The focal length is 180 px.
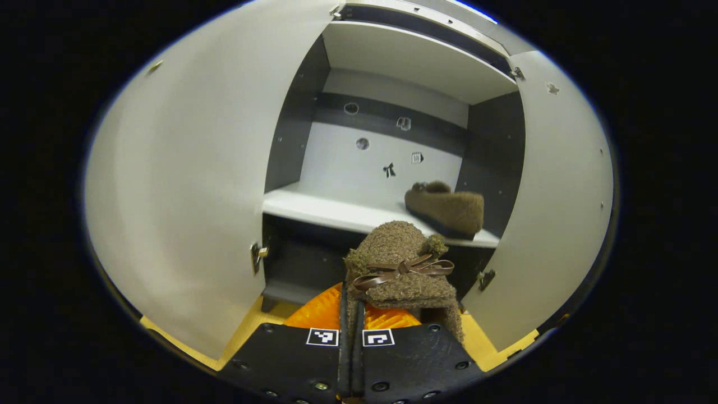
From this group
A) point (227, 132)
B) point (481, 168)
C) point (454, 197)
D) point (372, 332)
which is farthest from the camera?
point (481, 168)

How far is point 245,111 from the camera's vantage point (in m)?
0.144

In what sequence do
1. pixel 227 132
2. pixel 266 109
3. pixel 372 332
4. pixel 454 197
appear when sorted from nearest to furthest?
pixel 372 332 < pixel 227 132 < pixel 266 109 < pixel 454 197

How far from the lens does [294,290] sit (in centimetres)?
29.3

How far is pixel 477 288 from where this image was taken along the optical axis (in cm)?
28.1

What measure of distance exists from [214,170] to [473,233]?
0.329 metres

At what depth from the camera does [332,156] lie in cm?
53.3

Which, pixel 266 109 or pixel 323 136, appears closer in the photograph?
pixel 266 109

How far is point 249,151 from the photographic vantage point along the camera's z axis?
18.3 centimetres

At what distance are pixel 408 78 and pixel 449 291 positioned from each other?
2.070 feet

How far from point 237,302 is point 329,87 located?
0.639 metres

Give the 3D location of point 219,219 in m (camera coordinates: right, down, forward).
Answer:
(-0.149, 0.018, 0.150)

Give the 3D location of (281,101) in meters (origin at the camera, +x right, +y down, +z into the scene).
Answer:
(-0.116, -0.179, 0.215)

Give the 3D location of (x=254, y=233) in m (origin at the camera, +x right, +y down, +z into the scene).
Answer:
(-0.159, 0.050, 0.242)

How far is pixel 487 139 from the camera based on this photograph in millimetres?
378

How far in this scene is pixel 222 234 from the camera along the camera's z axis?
0.519 ft

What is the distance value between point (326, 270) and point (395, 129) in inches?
19.44

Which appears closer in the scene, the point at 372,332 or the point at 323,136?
the point at 372,332

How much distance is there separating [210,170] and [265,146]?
0.369 ft

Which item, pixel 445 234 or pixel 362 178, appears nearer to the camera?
pixel 445 234

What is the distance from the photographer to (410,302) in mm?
93

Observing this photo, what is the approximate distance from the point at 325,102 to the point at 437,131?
14.84 inches

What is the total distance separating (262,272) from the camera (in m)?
0.279
